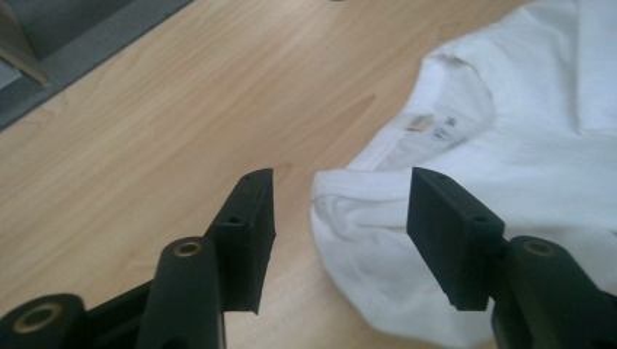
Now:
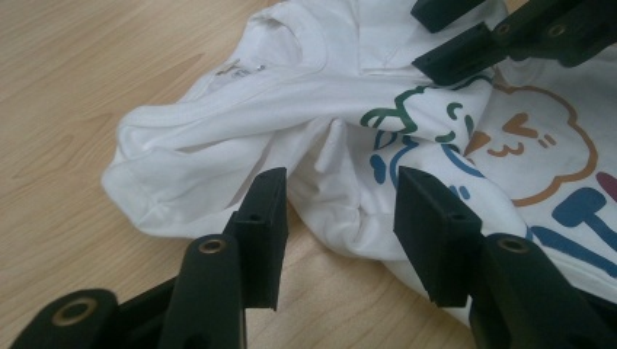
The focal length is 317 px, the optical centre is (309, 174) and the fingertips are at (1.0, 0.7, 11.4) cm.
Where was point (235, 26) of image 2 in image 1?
[405, 61]
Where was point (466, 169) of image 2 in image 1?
out of view
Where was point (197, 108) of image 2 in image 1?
[405, 181]
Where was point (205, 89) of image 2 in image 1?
[395, 145]
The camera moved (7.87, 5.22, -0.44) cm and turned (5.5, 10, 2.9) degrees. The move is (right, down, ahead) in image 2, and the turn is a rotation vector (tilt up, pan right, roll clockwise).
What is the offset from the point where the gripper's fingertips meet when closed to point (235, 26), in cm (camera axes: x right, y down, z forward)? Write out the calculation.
Match in image 1: (405, 61)
Lens distortion: small
With the camera's turn undone = (405, 61) rotated by (-5.5, -10, -2.9) degrees = (341, 94)
Disparity in x = 341 − 235 = 106 px
Pixels from centre = 341 − 309 = 32 px
Depth = (focal length × move right − pixels from centre × move ahead) ÷ disparity = (317 × 7.87 − 32 × (-0.44)) ÷ 106 = (2494.79 − (-14.08)) ÷ 106 = 2508.87 ÷ 106 = 23.7 cm
Right of the camera = (x − centre x) × depth ÷ focal length = (235 − 309) × 23.7 ÷ 317 = -5.5 cm
Down from the camera = (y − centre y) × depth ÷ focal length = (26 − 174) × 23.7 ÷ 317 = -11.1 cm
From the fingertips = (right, down, depth) − fingertips = (-5.5, -11.1, 23.7) − (1.0, 0.7, 11.4) = (-6.5, -11.8, 12.3) cm
Between the fingers? no
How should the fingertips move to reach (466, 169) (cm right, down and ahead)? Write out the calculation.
Match in image 1: out of view, so can't triangulate
Depth ≈ 11.2 cm
Right of the camera = (x − centre x) × depth ÷ focal length = (466 − 309) × 11.2 ÷ 317 = 5.5 cm
Down from the camera = (y − centre y) × depth ÷ focal length = (169 − 174) × 11.2 ÷ 317 = -0.2 cm
From the fingertips = (right, down, depth) − fingertips = (5.5, -0.2, 11.2) − (1.0, 0.7, 11.4) = (4.5, -0.9, -0.2) cm
Between the fingers? maybe
